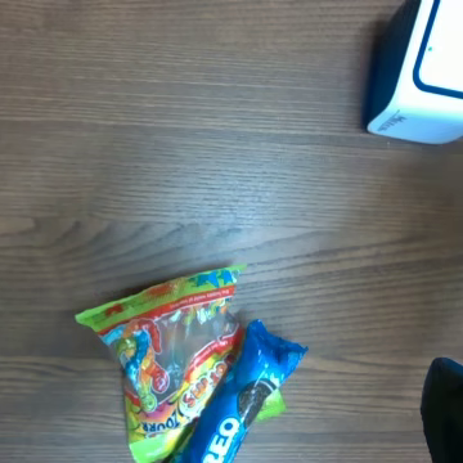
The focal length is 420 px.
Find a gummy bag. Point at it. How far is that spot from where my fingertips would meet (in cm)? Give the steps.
Where the fingertips would meet: pixel (193, 380), depth ≈ 9.5 cm
Gummy bag: pixel (171, 332), depth ≈ 33.1 cm
Ahead = object depth - fingertip depth = 33.1 - 9.5 = 23.6 cm
Right of the fingertips ≈ -2.0 cm
Down from the fingertips ≈ 4.5 cm
Total distance = √(ahead² + right² + down²) = √(23.6² + (-2.0)² + 4.5²) = 24.1 cm
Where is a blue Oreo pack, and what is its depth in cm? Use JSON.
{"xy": [270, 354], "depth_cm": 34.1}
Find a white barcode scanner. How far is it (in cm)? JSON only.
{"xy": [445, 46], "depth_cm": 34.0}
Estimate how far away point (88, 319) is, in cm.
32.7
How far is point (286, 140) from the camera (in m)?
0.40
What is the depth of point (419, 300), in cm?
41.2
